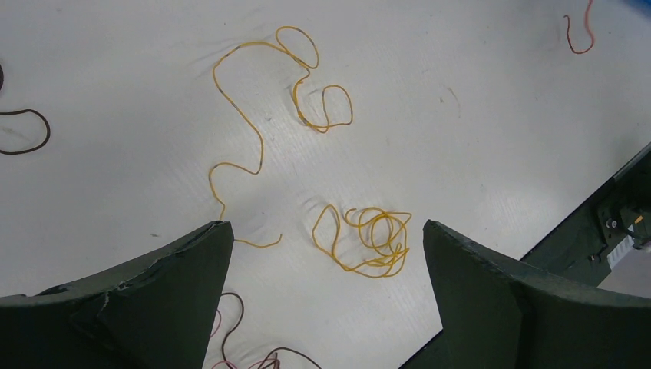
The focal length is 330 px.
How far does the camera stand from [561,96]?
16.42 inches

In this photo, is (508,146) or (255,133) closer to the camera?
(255,133)

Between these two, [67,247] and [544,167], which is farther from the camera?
[544,167]

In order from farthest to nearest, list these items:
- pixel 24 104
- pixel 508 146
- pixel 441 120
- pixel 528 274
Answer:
1. pixel 508 146
2. pixel 441 120
3. pixel 24 104
4. pixel 528 274

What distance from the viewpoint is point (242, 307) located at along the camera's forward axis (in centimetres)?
30.8

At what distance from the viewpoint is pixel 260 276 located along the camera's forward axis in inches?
12.24

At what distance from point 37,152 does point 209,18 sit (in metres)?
0.164

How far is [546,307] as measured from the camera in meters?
0.064

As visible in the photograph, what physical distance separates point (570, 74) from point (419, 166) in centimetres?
25.0

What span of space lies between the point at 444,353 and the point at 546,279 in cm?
37.7

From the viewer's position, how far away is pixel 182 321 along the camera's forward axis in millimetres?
101

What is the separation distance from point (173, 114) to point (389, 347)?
1.064 ft

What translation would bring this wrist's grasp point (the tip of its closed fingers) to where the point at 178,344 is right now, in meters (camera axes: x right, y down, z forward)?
(-0.042, 0.029, -0.050)

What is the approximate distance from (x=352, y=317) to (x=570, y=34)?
1.420ft

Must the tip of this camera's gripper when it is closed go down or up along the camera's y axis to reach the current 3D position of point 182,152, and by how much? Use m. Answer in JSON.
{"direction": "up", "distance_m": 0.045}

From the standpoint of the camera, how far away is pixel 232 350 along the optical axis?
1.017 ft

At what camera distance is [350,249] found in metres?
0.339

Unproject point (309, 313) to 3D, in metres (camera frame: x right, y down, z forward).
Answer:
(-0.016, 0.128, 0.332)

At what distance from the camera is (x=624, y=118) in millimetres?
465

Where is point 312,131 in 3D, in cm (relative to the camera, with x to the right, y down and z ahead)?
(-1.3, -5.0, 31.2)

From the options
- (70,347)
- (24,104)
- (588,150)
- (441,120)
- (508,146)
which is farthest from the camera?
(588,150)

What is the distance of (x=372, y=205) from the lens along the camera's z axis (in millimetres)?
342

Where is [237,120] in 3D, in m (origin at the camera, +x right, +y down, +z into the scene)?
(-0.076, -0.056, 0.288)

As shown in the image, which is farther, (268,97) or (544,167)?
(544,167)

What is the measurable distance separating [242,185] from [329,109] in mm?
107

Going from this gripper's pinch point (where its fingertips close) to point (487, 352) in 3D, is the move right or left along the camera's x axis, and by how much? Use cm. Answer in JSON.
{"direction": "right", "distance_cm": 4.5}

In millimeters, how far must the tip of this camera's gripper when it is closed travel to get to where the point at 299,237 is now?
174
